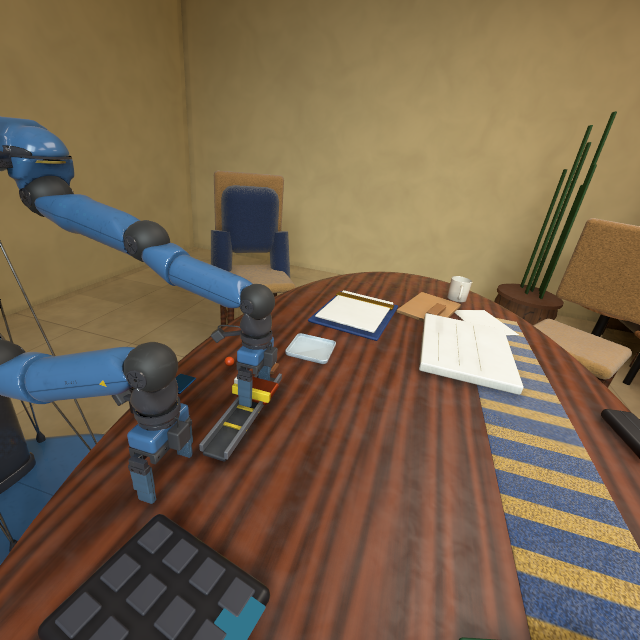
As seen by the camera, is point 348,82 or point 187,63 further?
point 187,63

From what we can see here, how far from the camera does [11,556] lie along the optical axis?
0.511 meters

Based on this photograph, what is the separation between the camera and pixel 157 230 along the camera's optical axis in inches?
31.73

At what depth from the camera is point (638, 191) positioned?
323.7 cm

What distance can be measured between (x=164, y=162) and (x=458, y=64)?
10.175 feet

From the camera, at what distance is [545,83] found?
311.4 cm

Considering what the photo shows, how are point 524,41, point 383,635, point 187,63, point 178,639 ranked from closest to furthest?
point 178,639
point 383,635
point 524,41
point 187,63

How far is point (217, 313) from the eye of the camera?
9.954 feet

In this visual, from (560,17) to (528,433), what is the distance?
377.2 centimetres

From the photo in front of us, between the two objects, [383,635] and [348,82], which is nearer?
[383,635]

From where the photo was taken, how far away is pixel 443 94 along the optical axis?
10.971 ft

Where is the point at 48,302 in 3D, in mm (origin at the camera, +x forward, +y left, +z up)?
(2898, 2224, 143)

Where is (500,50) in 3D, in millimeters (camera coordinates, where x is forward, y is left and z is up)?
(3108, -1586, 2367)

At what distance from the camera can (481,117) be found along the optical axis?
10.941 feet

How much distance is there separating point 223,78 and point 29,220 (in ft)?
8.089

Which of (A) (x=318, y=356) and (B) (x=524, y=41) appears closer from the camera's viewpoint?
(A) (x=318, y=356)

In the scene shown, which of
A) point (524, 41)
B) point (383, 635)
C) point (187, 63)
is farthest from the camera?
point (187, 63)

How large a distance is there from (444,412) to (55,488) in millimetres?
1256

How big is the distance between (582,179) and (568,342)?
87.30 inches

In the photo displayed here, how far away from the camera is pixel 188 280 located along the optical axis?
76.5 centimetres

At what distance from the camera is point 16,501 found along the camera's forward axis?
1.111 metres

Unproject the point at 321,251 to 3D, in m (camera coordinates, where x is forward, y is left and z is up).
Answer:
(4.286, -0.018, 0.830)

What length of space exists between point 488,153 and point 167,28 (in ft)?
11.212
